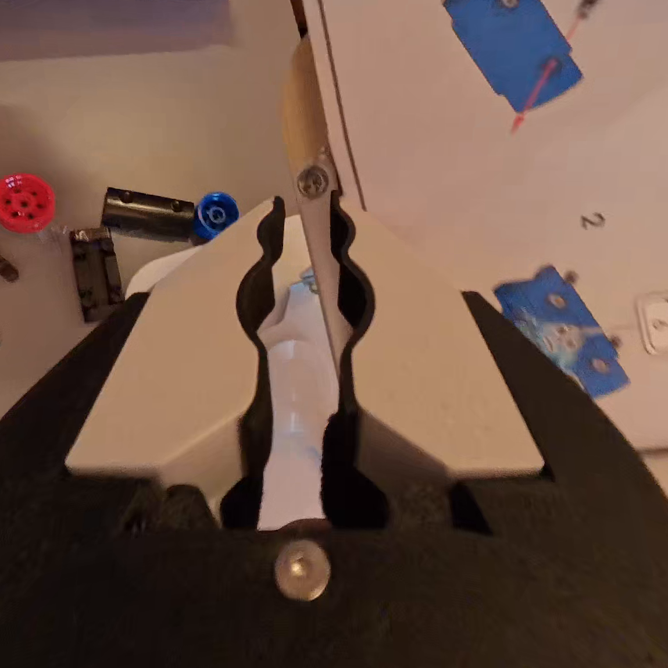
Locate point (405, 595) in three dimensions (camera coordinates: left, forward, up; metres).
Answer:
(-0.007, 0.054, -0.025)

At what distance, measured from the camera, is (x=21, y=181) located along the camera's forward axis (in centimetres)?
24.5

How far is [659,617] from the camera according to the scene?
58 millimetres

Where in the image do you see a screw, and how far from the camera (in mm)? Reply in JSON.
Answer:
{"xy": [311, 182], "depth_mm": 156}

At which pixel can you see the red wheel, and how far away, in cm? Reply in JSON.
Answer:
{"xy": [22, 203], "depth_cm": 25.4}

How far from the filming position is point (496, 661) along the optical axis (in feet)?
0.17

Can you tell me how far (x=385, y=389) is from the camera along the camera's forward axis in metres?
0.08

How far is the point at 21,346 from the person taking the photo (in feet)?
0.86

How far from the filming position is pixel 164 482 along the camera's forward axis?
66 millimetres

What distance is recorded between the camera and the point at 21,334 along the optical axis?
10.31 inches

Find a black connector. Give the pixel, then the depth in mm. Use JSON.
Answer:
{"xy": [145, 213], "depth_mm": 289}

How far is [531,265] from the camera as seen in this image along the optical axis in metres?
0.13
